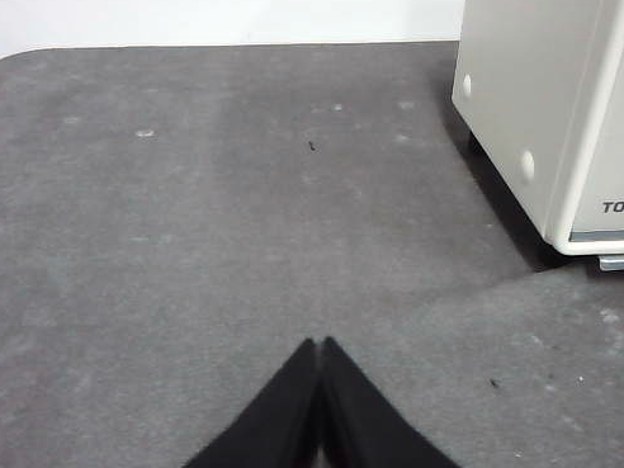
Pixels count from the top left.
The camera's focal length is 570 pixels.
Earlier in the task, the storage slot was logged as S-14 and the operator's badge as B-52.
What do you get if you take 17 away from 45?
28

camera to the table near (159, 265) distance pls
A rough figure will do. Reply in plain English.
Close to 34 cm.

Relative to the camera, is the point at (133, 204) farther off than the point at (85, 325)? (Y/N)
Y.

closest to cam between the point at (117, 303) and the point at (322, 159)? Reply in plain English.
Going with the point at (117, 303).

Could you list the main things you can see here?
A pale boxy appliance, a grey surface, dark gripper tips

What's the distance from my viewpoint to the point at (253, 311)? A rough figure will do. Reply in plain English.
Estimated at 31 cm.

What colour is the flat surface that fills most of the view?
Dark grey

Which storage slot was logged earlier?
S-14

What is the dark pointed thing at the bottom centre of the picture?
The gripper's fingers

